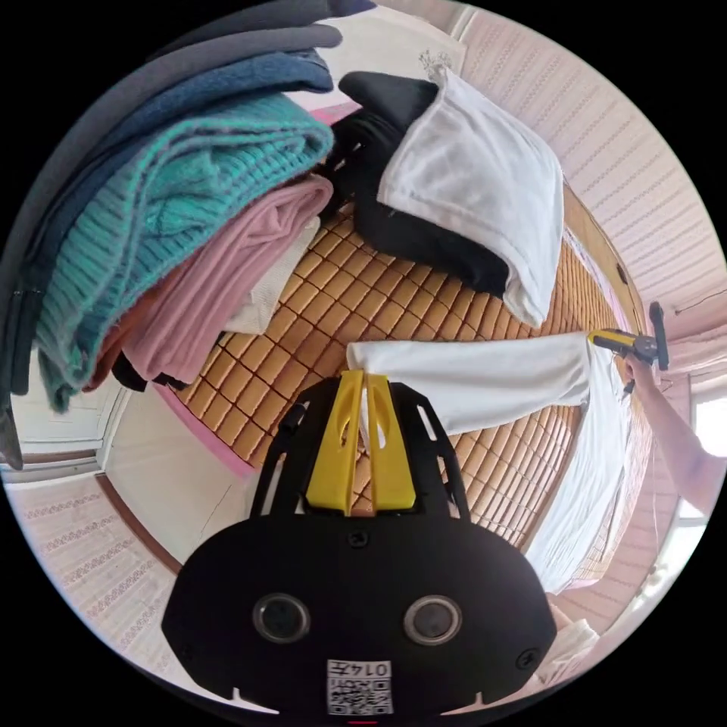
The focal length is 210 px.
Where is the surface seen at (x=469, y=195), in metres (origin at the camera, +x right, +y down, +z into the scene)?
(0.077, -0.129, 0.114)

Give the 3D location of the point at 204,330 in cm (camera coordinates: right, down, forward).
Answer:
(-14.4, -3.6, 15.6)

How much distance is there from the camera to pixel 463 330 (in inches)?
10.34

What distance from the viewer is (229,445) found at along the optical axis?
196mm

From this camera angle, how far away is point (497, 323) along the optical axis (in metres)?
0.279

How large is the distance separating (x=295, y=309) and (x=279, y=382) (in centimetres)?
8.4

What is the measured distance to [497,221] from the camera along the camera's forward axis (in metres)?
0.118

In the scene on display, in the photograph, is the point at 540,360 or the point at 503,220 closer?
the point at 503,220

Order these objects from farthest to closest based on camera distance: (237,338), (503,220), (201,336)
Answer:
(237,338) > (201,336) > (503,220)

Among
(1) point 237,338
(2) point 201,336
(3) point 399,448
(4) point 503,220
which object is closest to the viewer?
(3) point 399,448

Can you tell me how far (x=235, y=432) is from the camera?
19.9 cm

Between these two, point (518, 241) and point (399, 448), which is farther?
point (518, 241)

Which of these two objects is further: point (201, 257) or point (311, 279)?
point (311, 279)

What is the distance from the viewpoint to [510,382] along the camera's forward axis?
0.840ft

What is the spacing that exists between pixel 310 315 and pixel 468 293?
223 mm

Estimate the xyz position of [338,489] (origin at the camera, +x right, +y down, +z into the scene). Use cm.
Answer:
(-0.9, 3.8, 6.3)

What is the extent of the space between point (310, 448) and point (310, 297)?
20.3cm

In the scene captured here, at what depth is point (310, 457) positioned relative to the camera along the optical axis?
0.235 feet

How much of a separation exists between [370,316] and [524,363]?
0.782 feet

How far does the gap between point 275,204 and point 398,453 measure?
20.5 cm

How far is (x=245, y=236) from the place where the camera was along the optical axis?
0.450 feet

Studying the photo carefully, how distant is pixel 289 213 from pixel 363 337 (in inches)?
5.97

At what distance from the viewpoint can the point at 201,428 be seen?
0.193m
